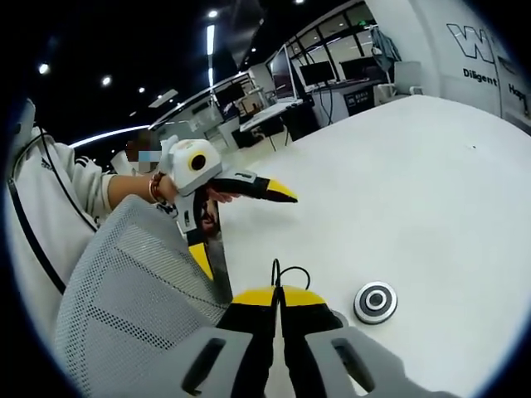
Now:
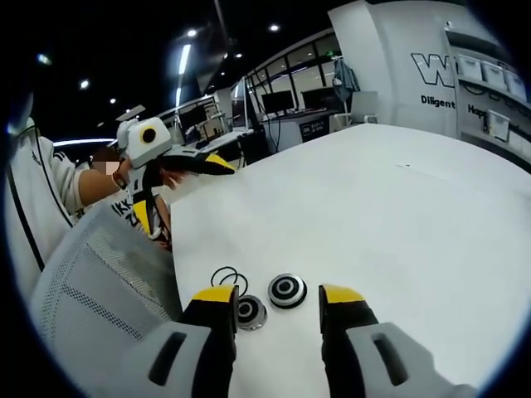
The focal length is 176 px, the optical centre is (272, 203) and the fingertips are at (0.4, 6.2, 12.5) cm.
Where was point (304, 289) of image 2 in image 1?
[396, 302]
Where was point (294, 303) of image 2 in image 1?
[383, 319]
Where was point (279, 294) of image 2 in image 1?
[368, 309]
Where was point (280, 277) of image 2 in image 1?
[369, 286]
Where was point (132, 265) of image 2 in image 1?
[176, 264]
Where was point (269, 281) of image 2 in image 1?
[356, 291]
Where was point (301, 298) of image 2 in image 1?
[391, 313]
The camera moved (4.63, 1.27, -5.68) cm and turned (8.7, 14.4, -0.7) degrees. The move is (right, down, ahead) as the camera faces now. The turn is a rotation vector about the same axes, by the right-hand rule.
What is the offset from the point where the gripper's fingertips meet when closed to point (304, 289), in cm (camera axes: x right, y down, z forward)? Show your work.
Match in image 1: (396, 302)
Lens distortion: too large to triangulate
Depth ≈ 18.0 cm
Right of the camera ≈ 3.6 cm
Down from the camera ≈ 9.8 cm
From the fingertips = (right, down, depth) − fingertips = (3.6, 9.8, 18.0) − (0.4, 6.2, 12.5) = (3.2, 3.6, 5.5) cm
Between the fingers? no
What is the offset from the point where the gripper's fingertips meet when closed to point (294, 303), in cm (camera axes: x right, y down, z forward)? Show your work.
Match in image 1: (383, 319)
Lens distortion: too large to triangulate
Depth ≈ 16.8 cm
Right of the camera ≈ 2.3 cm
Down from the camera ≈ 10.8 cm
From the fingertips = (right, down, depth) − fingertips = (2.3, 10.8, 16.8) − (0.4, 6.2, 12.5) = (1.9, 4.6, 4.3) cm
Between the fingers? no
